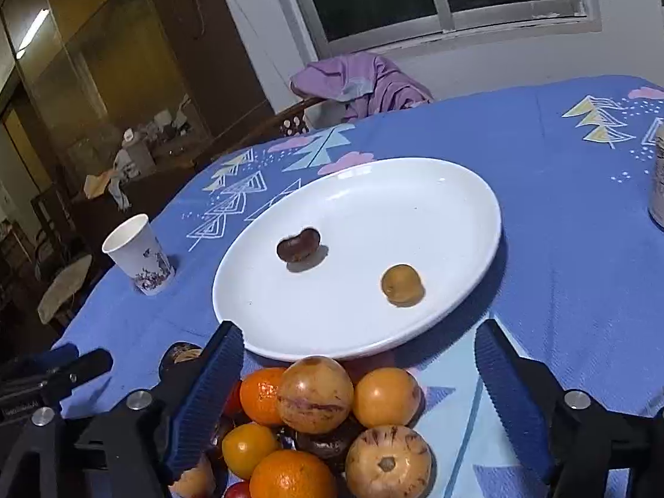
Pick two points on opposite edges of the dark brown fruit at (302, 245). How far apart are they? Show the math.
True span ≈ 4.3 cm
Edge pixels: (279, 257), (320, 236)
Apparent span = √((320 - 279)² + (257 - 236)²) = 46 px
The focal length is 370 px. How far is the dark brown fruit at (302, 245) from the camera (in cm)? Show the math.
Distance = focal length · true span / apparent span = 370 · 4.3 / 46 = 34.6 cm
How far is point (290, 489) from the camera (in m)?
0.15
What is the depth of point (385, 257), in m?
0.32
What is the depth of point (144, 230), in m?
0.38
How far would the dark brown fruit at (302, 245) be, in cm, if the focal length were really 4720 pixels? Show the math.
Distance = focal length · true span / apparent span = 4720 · 4.3 / 46 = 441.2 cm
